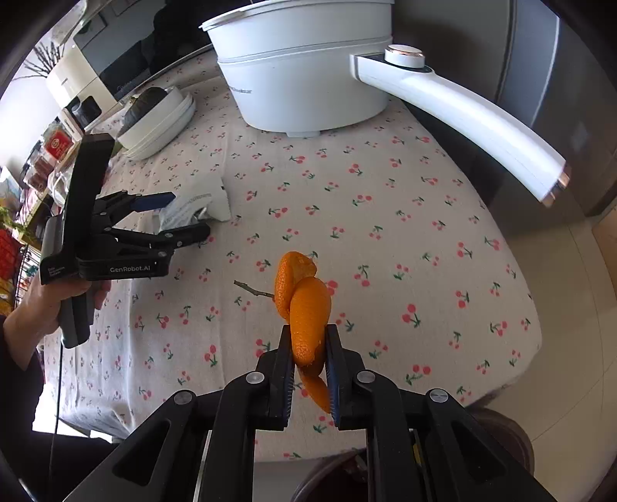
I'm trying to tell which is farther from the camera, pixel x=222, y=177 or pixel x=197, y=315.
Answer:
Farther: pixel x=222, y=177
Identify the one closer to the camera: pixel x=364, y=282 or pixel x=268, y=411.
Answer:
I'd say pixel x=268, y=411.
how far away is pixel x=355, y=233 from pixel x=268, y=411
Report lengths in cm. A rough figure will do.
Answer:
They're about 16 centimetres apart.
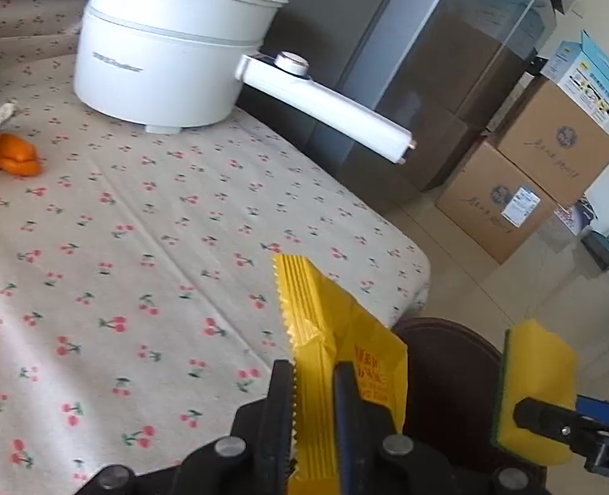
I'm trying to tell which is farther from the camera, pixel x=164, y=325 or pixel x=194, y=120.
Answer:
Farther: pixel x=194, y=120
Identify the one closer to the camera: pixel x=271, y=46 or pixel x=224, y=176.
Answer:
I'd say pixel x=224, y=176.
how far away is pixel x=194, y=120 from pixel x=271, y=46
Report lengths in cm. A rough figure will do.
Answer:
They're about 29 centimetres apart.
